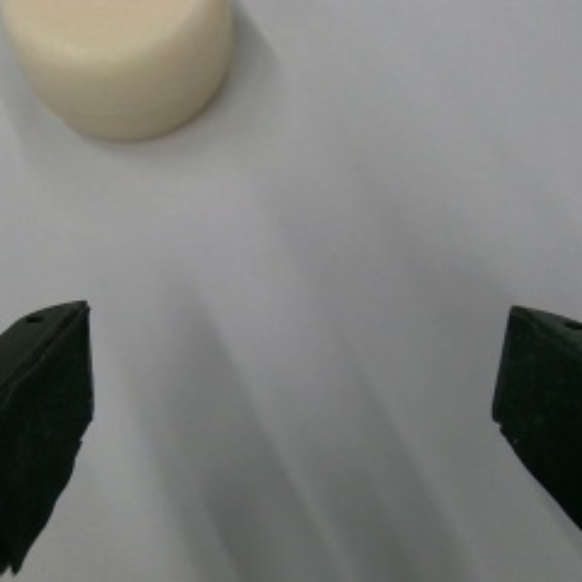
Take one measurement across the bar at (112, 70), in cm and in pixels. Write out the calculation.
Real size ≈ 5.7 cm
Endpoints: (25, 70), (226, 70)
Size in the image = 226 − 25 = 201 px
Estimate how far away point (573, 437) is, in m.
0.08
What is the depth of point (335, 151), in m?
0.16
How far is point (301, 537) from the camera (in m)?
0.13
